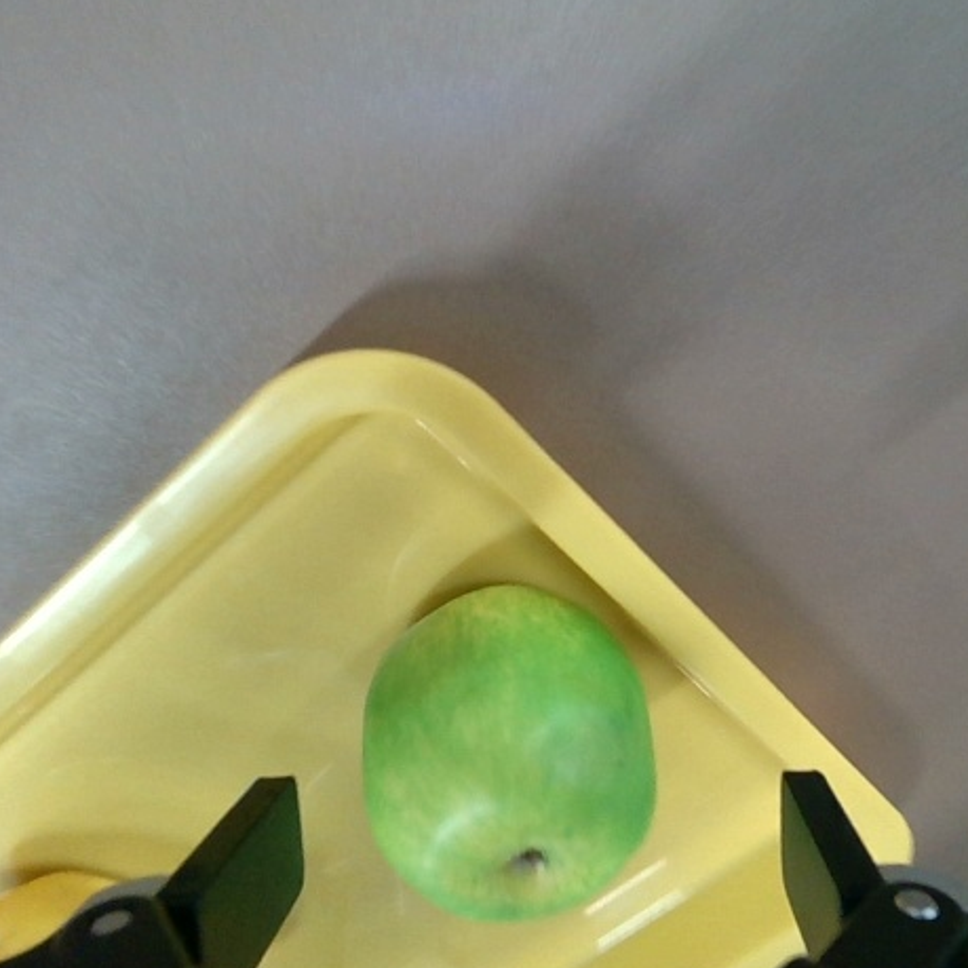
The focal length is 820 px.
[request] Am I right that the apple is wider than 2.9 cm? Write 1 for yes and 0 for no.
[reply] 1
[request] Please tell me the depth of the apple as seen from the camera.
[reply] Somewhere near 18 cm.
